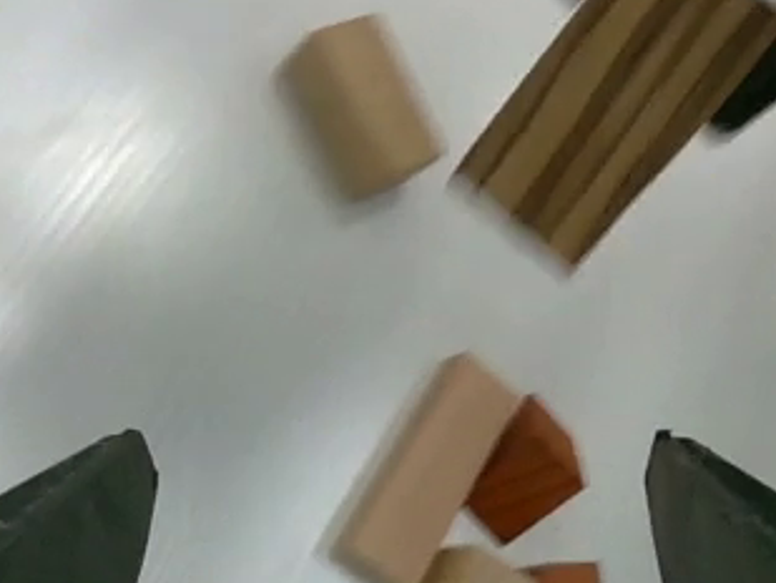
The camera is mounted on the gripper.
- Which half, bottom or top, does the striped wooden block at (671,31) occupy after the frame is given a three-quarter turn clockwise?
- Top
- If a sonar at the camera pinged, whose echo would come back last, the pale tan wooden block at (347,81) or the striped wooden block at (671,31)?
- The pale tan wooden block
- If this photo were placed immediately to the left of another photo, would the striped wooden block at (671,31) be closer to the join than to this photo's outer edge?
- Yes
